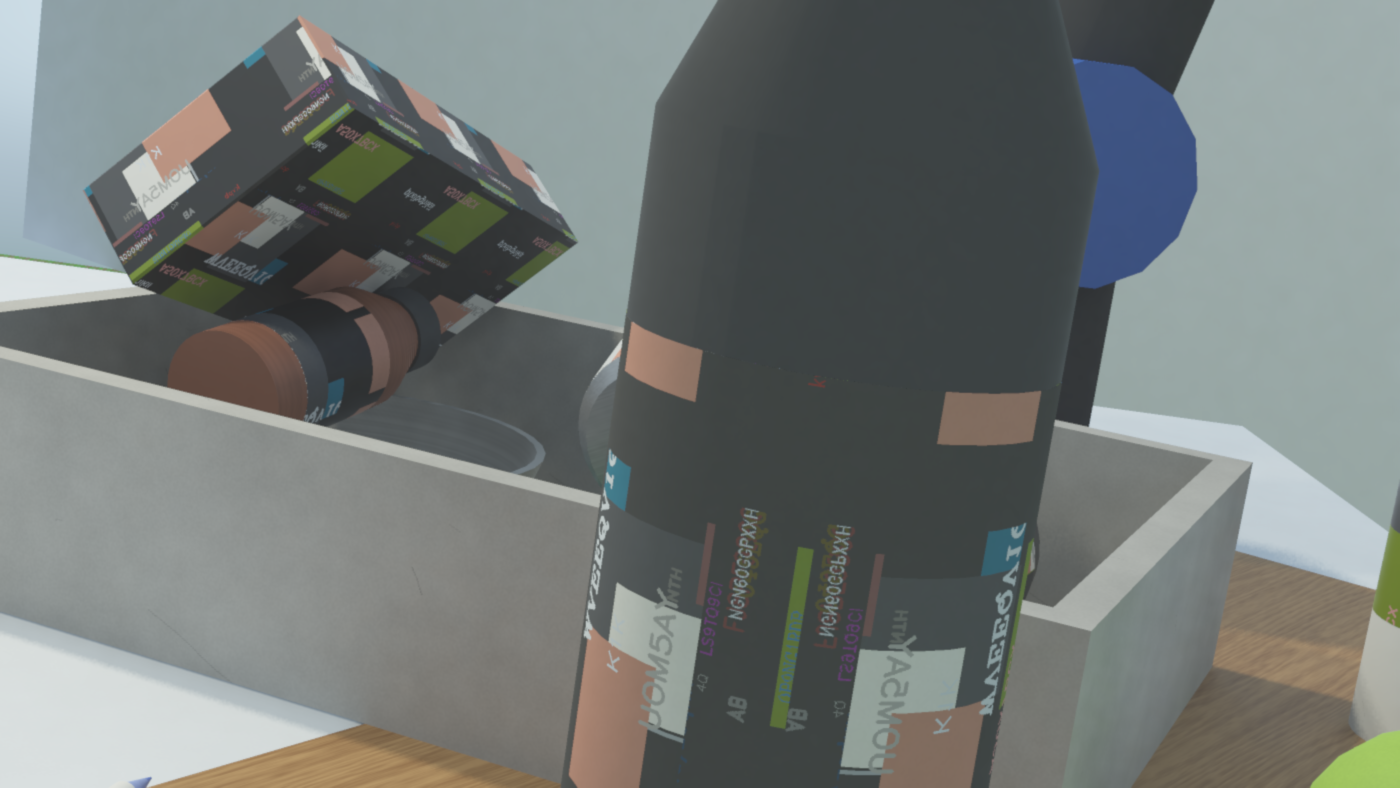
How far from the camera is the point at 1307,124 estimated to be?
3002 millimetres

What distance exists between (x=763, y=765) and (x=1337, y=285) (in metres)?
2.817

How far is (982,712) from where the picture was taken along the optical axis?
34.5cm

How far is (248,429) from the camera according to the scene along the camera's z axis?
1.836 ft

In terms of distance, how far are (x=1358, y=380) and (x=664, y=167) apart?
9.206ft

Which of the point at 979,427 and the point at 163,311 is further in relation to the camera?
the point at 163,311

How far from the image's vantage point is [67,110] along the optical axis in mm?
5157

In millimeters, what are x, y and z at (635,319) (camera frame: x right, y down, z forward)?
(-11, -12, 343)

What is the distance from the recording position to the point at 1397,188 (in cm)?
291.9

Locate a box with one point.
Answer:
(324, 193)

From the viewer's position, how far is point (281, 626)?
563mm

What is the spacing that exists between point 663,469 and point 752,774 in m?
0.051

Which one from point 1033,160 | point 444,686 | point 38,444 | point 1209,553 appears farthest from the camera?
point 1209,553

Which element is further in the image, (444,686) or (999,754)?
(444,686)

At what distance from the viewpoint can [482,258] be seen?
74.7 cm

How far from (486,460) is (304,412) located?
117mm

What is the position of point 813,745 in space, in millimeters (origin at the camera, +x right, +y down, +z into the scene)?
(18, 57, 329)

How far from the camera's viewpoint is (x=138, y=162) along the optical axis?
642mm
